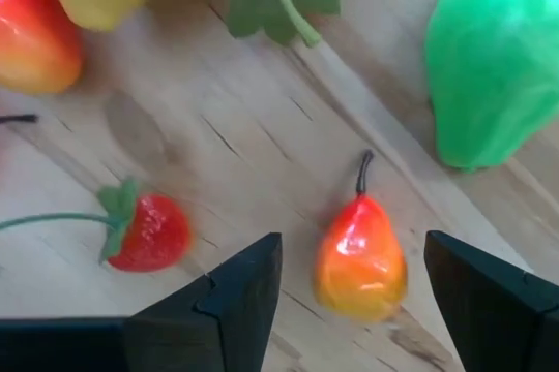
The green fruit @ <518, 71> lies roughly 66 millimeters from the fingertips.
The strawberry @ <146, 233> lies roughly 68 millimeters from the fingertips.
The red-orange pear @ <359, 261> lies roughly 13 millimeters from the fingertips.
